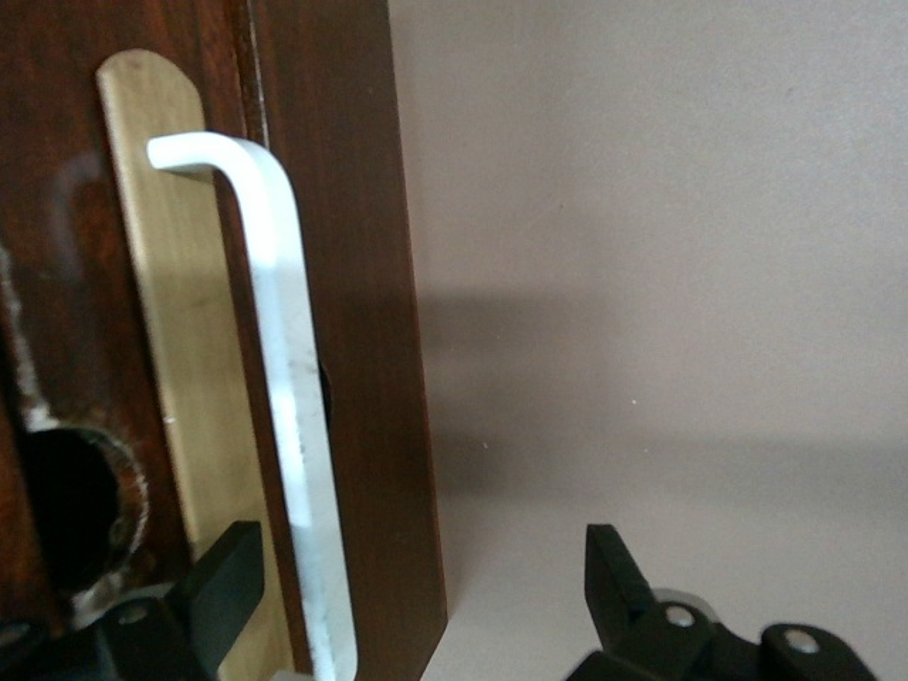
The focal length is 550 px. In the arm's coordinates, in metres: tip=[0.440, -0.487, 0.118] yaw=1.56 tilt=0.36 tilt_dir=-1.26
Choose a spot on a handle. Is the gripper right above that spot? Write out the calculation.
Handle: at (291, 397)
Where the gripper would land: (521, 420)
Offset right in the picture ~ -0.021 m
Offset up in the picture ~ 0.056 m
Picture right, in the arm's axes = (cos(yaw), sin(yaw)) = (cos(1.56), sin(1.56)) = (0.011, 1.000)
Picture up, in the arm's axes = (-sin(yaw), cos(yaw)) = (-1.000, 0.011)
Move = offset right * picture right + offset up * picture up = -0.021 * (0.011, 1.000) + 0.056 * (-1.000, 0.011) = (-0.056, -0.020) m
Goal = tip + move = (0.440, -0.487) + (-0.056, -0.020) = (0.384, -0.507) m
Length of the move = sqrt((-0.056)**2 + (-0.020)**2) = 0.059 m
Lined up (within 0.02 m)? 0.059 >= 0.02, so no
